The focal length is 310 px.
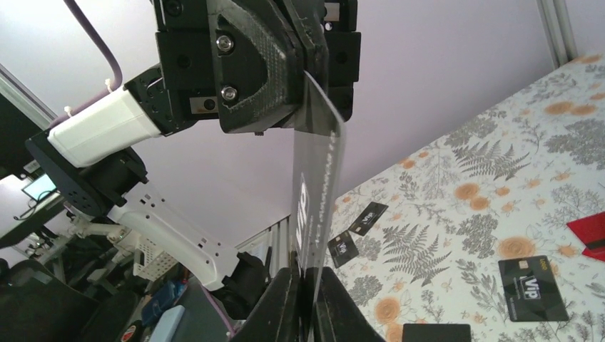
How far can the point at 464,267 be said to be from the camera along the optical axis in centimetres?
43.1

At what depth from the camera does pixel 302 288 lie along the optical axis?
82 millimetres

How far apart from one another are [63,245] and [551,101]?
12.637 feet

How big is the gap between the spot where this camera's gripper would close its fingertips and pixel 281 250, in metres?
0.65

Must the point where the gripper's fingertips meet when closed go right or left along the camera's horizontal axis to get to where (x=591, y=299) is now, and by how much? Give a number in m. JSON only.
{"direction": "right", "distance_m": 0.303}

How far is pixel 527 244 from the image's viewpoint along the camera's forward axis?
0.41 metres

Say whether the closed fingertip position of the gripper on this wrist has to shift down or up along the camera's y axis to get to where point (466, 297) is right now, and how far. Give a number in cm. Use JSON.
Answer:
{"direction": "down", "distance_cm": 12.8}

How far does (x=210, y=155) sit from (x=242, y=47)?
2.092ft

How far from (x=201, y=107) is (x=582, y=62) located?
0.79 metres

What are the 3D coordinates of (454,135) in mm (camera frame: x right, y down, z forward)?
(336, -85, 681)

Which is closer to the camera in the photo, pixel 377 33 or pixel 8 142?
pixel 377 33

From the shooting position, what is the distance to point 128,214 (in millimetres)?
417

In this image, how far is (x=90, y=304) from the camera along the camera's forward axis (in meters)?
2.02

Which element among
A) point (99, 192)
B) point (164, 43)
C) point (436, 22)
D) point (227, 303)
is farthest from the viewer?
point (436, 22)

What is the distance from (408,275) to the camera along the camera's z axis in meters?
0.48

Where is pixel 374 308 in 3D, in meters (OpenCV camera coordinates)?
(0.108, 0.206, 0.464)

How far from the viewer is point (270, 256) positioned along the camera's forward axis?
735 millimetres

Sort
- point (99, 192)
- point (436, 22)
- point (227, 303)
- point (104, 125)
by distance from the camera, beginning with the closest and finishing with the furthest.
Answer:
point (104, 125) < point (99, 192) < point (227, 303) < point (436, 22)

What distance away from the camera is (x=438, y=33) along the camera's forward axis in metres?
0.64

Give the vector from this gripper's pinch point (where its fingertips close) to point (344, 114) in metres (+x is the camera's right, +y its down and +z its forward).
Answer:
(0.020, -0.067, 0.075)

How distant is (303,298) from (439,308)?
15.82 inches

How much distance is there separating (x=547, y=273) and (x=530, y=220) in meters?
0.09

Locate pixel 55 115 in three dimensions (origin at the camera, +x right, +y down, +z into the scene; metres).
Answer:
(-0.559, -0.132, 0.681)

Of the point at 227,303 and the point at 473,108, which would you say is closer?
the point at 227,303

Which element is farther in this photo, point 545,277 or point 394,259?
point 394,259

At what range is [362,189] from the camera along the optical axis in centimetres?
73.1

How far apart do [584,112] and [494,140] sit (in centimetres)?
13.6
